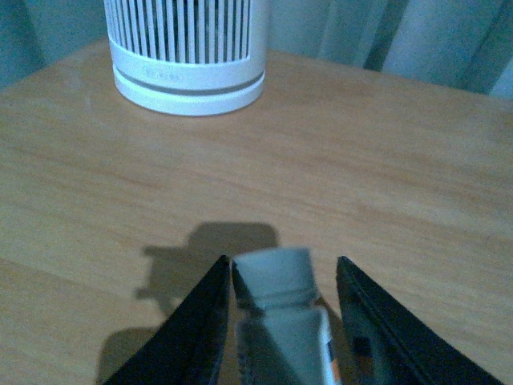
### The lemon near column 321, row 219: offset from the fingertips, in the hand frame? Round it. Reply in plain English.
I can't answer that: there isn't a lemon in the photo.

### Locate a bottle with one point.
column 276, row 314

